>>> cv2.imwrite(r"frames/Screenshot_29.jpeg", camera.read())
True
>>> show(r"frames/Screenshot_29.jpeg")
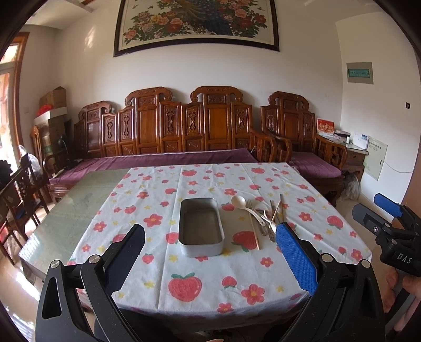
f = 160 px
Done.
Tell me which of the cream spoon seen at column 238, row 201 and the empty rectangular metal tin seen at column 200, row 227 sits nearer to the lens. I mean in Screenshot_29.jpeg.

The empty rectangular metal tin.

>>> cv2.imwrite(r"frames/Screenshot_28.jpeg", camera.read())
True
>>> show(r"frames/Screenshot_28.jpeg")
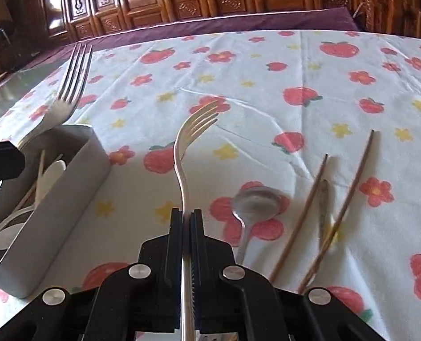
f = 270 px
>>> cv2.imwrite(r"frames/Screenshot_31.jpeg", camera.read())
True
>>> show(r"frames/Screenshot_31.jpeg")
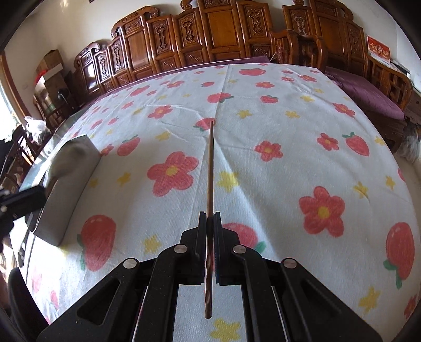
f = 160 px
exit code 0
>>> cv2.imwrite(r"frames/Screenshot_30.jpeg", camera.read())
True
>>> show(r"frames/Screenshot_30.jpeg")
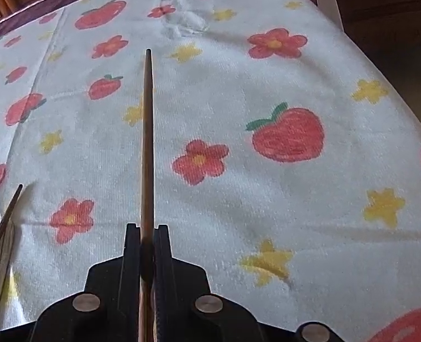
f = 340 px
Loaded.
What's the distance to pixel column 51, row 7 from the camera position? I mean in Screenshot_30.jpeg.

~86.2 cm.

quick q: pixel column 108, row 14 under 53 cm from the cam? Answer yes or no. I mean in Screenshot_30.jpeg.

Yes.

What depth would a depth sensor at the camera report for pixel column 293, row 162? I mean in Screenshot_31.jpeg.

~17.0 cm.

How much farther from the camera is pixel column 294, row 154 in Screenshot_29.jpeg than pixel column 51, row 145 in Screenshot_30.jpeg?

117.6 cm.

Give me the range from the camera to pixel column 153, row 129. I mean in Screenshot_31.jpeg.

~27.3 cm.

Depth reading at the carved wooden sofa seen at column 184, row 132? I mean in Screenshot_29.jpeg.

~151.7 cm.

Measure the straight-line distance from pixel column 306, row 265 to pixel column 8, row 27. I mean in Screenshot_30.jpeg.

~111.0 cm.

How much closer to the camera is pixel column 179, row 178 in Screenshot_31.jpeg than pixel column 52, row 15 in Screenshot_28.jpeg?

120.2 cm.

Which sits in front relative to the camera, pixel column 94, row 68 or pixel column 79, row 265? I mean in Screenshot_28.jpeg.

Pixel column 79, row 265.

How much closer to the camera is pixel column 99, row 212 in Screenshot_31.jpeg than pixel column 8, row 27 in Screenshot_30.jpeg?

69.7 cm.

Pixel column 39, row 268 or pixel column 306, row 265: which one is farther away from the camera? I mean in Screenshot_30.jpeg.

Pixel column 39, row 268.

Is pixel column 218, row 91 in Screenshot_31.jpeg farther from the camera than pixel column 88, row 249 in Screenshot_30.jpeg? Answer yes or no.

Yes.

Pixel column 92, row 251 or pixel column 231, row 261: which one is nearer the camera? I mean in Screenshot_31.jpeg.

Pixel column 231, row 261.

